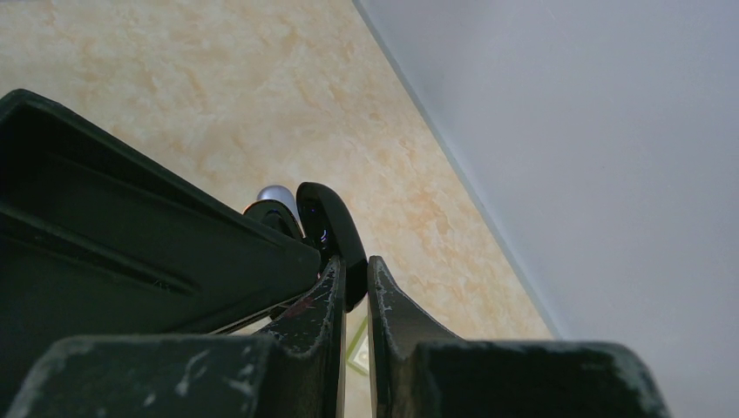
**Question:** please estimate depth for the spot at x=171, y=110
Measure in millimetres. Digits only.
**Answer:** 464

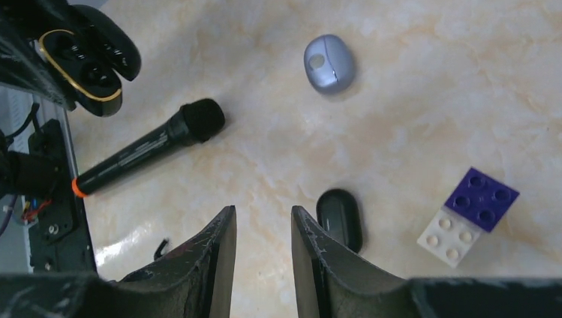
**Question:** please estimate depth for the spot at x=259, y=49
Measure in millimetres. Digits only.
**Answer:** 401

